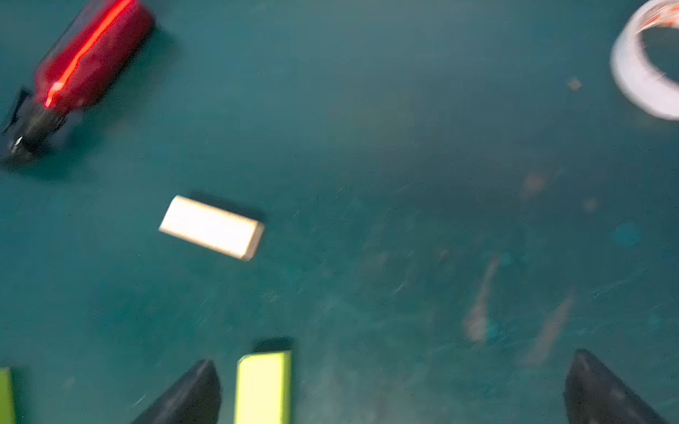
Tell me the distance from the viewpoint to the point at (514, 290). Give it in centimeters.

25.2 cm.

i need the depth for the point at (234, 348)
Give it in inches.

11.4 in.

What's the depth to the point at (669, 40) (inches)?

10.0 in.

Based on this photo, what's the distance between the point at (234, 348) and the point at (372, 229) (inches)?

5.0 in.

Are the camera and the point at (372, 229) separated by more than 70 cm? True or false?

False.

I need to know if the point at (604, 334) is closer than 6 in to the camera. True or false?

False.

